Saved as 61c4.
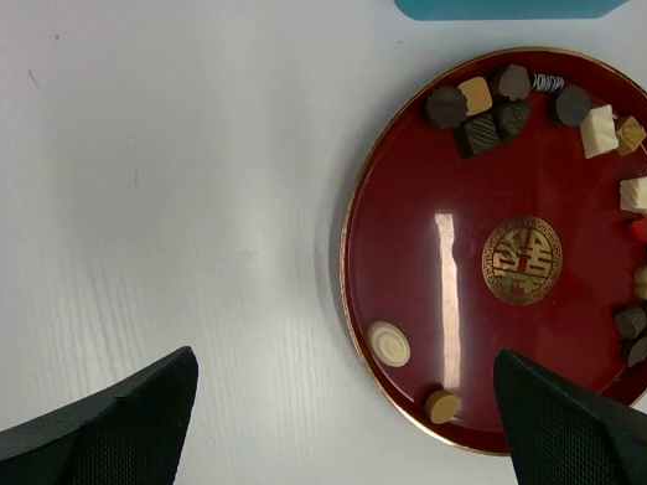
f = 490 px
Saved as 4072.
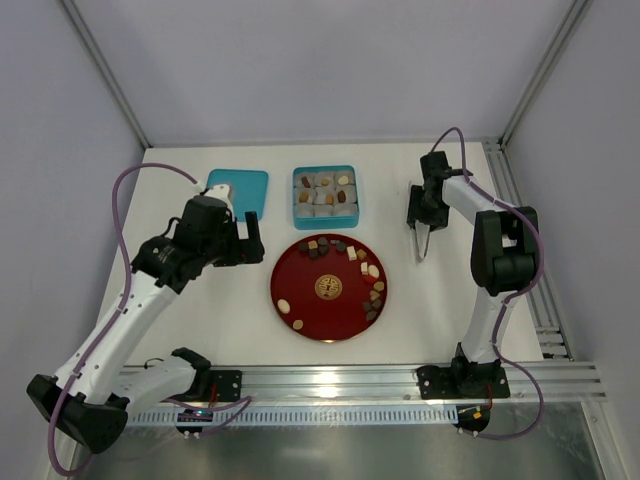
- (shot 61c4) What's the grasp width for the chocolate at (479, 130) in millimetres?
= 26
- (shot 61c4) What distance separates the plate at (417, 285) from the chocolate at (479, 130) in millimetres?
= 118
